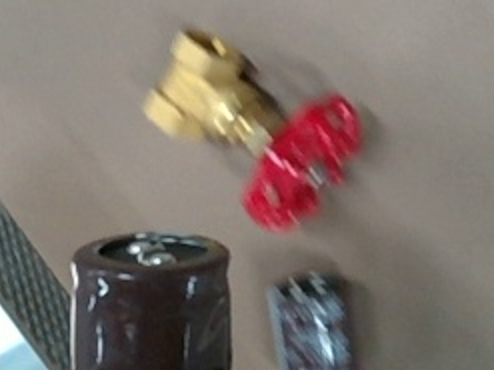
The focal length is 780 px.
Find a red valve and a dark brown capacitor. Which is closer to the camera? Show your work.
Red valve: pixel (307, 155), depth ≈ 24.8 cm
Dark brown capacitor: pixel (151, 293), depth ≈ 14.2 cm
Comparison: 14.2 < 24.8
Answer: dark brown capacitor
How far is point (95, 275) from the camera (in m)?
0.144
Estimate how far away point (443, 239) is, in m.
0.280
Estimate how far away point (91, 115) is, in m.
0.315
